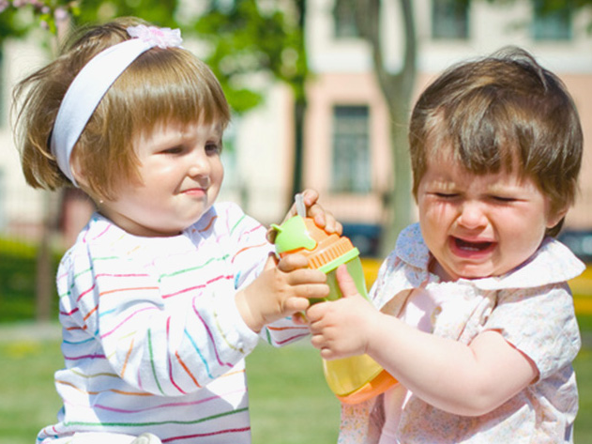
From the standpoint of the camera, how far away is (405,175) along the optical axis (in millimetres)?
12183

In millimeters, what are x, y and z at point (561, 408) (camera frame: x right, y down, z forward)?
(691, 486, 2265)

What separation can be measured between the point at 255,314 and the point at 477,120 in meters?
0.74

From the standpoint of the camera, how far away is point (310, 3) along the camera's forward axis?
75.6ft

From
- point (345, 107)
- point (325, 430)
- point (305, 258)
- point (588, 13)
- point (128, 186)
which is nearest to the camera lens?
point (305, 258)

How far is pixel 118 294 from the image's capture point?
2.25 metres

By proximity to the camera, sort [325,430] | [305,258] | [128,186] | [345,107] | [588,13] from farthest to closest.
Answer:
[345,107] → [588,13] → [325,430] → [128,186] → [305,258]

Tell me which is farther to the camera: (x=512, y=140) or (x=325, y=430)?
(x=325, y=430)

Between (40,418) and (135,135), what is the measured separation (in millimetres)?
5000

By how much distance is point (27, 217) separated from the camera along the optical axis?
16955 millimetres

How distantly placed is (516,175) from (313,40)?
23.4 m

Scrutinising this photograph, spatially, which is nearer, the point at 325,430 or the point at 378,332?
the point at 378,332

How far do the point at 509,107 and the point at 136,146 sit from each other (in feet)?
3.30

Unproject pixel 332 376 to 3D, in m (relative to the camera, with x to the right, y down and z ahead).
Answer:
(0.10, 0.42, 2.35)

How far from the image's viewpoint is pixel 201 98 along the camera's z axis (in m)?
2.45

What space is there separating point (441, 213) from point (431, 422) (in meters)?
0.55

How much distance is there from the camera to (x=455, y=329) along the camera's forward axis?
2233 mm

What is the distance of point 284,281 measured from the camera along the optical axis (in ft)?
6.82

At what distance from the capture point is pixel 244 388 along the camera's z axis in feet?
8.42

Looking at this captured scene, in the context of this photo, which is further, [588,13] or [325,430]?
[588,13]

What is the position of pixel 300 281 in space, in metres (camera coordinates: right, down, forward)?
(0.01, 0.14, 2.05)

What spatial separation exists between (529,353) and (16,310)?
12696 mm

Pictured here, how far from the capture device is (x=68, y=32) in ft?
10.1
